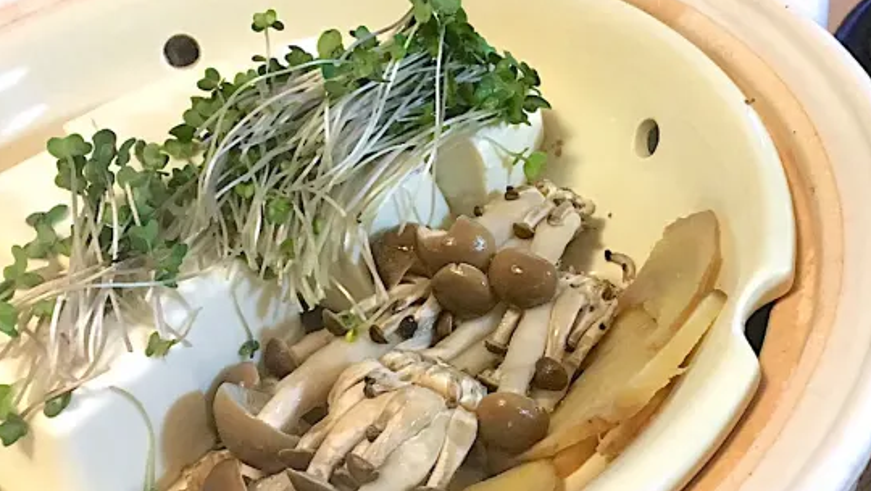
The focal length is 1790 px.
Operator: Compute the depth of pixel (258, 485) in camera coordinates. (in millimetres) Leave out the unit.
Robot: 528
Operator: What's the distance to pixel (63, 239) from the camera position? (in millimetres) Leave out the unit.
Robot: 546
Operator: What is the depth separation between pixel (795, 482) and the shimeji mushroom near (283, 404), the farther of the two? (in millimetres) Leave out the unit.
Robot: 82
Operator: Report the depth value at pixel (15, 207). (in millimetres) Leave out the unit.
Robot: 557
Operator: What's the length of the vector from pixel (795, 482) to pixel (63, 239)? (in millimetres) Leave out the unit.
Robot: 240
